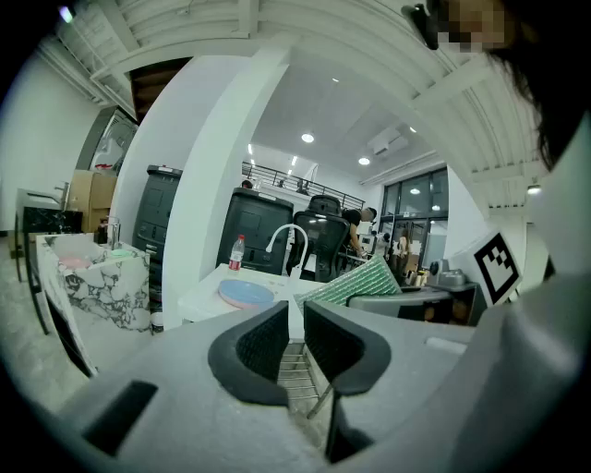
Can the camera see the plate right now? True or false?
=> True.
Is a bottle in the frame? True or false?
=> True.
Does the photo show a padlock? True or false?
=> False.
